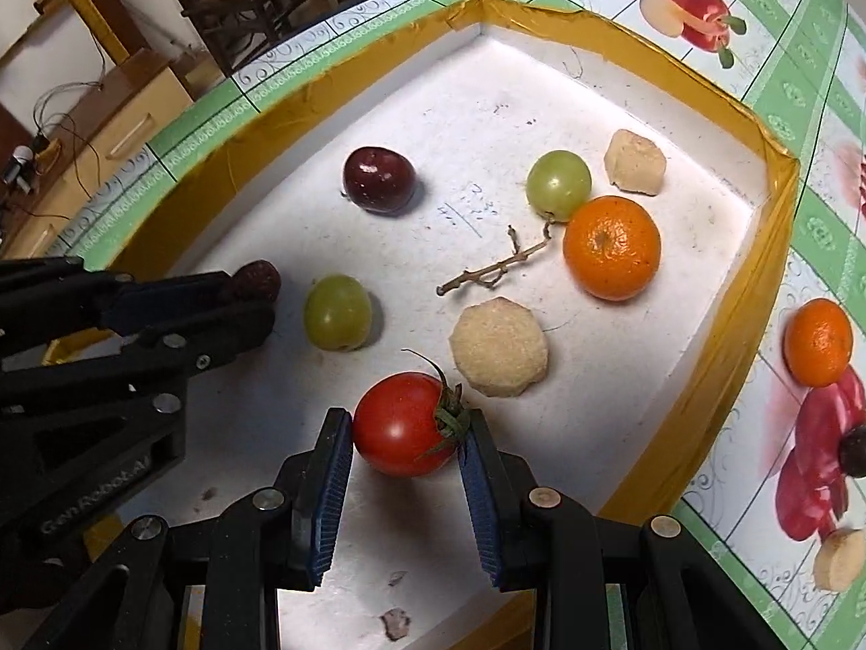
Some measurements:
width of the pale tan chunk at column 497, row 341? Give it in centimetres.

Roughly 3.0 centimetres.

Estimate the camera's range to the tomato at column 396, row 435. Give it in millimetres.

Maybe 112 millimetres.

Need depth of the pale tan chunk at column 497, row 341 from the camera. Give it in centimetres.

12.7 centimetres from the camera.

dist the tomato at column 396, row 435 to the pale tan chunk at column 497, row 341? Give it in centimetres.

approx 4.3 centimetres

